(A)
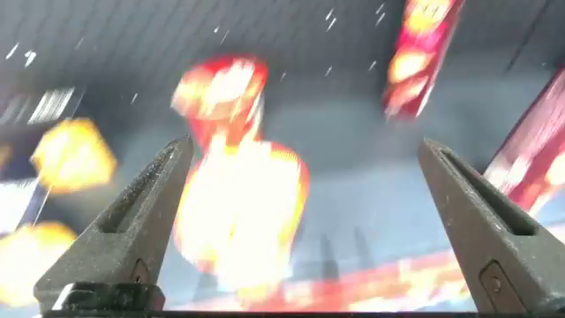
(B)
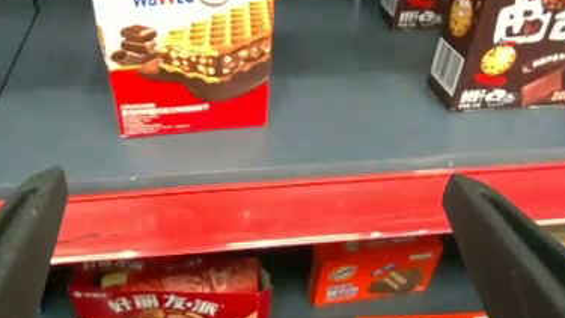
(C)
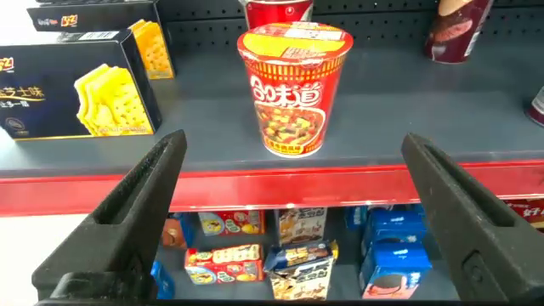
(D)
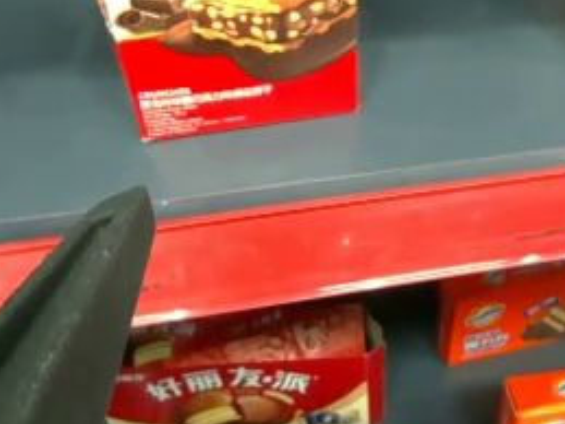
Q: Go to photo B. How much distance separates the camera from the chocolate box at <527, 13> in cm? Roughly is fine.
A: Approximately 32 cm.
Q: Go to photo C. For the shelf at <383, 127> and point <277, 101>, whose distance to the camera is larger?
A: Looks like the shelf at <383, 127>.
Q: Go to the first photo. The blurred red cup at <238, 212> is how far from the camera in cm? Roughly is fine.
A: Roughly 15 cm.
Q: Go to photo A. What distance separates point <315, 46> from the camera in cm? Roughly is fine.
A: It's 41 cm away.
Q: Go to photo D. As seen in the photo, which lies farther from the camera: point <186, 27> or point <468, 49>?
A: That's point <468, 49>.
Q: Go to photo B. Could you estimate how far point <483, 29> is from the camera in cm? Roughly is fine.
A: It's 32 cm away.
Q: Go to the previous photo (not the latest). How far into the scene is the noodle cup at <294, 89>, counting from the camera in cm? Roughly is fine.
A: It's about 20 cm away.
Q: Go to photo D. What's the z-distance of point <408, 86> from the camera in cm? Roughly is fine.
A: Somewhere near 34 cm.
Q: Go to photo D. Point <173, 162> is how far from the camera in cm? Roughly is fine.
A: Close to 31 cm.
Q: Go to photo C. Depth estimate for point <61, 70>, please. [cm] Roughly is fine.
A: Looks like 24 cm.
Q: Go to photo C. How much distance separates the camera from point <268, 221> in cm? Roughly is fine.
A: 62 cm.
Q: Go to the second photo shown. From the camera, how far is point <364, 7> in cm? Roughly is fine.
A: 51 cm or so.
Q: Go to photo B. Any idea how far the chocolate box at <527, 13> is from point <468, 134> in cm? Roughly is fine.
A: Just about 8 cm.
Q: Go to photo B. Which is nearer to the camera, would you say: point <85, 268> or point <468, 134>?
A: The nearer one is point <468, 134>.
